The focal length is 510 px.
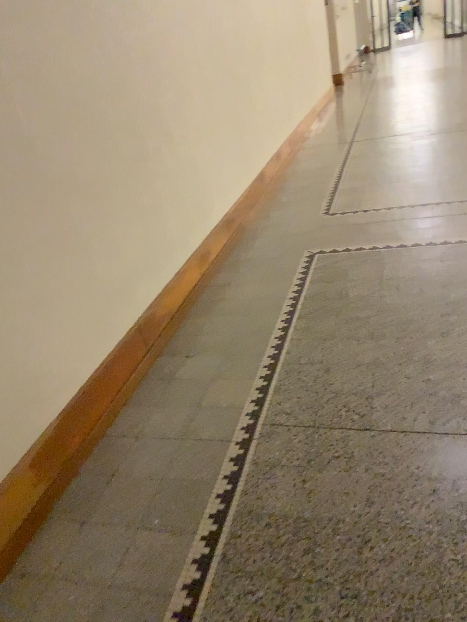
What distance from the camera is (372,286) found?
9.18 feet

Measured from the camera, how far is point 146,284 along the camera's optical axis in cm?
260

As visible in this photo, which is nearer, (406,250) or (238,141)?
(406,250)

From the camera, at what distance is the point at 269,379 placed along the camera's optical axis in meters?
2.23

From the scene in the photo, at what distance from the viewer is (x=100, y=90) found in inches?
88.3

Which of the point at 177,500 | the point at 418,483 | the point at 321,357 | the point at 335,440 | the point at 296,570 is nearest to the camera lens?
the point at 296,570

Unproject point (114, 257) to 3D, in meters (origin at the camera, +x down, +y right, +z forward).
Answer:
(-0.21, -0.53, 2.33)

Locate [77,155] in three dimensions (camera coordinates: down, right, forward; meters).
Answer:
(-0.60, -0.63, 2.09)

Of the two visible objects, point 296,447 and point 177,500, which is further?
point 296,447

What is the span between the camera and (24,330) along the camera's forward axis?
1765 mm

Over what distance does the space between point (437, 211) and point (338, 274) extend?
1106mm

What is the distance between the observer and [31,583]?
5.08 ft

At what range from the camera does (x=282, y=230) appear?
150 inches

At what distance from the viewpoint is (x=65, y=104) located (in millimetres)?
2020

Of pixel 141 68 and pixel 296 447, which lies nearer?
pixel 296 447

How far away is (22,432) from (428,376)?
1521mm

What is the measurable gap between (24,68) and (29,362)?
1030 millimetres

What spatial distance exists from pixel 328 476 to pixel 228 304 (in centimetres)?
141

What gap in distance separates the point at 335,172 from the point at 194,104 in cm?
199

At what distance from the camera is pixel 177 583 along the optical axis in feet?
4.77

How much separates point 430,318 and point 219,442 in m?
1.18

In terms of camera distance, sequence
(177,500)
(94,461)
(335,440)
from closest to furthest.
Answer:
1. (177,500)
2. (335,440)
3. (94,461)

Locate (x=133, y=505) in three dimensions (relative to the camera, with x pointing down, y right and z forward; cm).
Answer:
(68, -33, 173)
